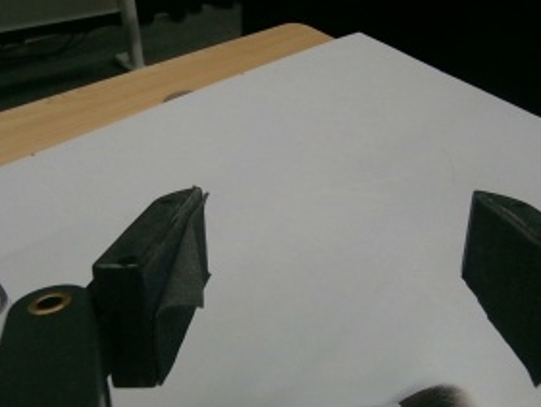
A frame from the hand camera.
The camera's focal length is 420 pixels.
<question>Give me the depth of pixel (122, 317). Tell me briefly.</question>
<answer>Roughly 7.1 centimetres from the viewpoint.</answer>
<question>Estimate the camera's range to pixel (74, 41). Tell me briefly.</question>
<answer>Around 192.1 centimetres.</answer>
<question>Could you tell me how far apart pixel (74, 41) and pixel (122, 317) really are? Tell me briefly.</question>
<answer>That's roughly 217.2 centimetres.</answer>
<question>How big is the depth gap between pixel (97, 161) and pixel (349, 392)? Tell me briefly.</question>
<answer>11.1 centimetres more distance.</answer>
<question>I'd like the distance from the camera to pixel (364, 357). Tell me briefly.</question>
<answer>The camera is 21.8 centimetres from pixel (364, 357).</answer>
